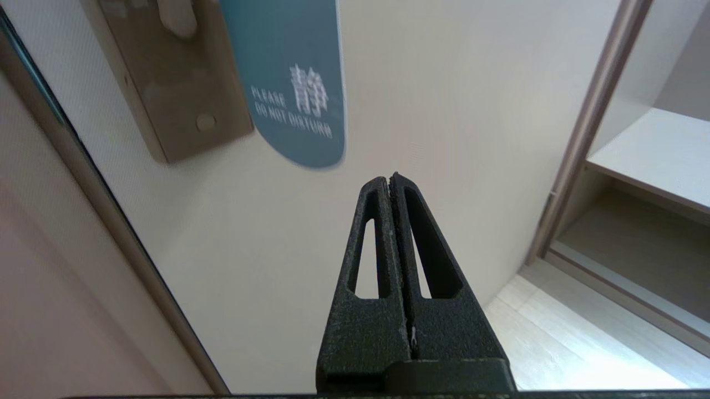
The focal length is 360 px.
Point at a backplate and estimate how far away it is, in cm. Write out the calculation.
Position in the image: (171, 83)
Edges: (120, 86), (230, 45)
Size in pixels = sqrt((230 - 120)**2 + (86 - 45)**2) = 117 px
Real size ~ 7.1 cm
Depth = focal length * real size / size in pixels = 360 * 7.1 / 117 = 21.8 cm
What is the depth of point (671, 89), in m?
1.120
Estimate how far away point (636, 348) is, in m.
0.976
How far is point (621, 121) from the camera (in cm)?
98.8
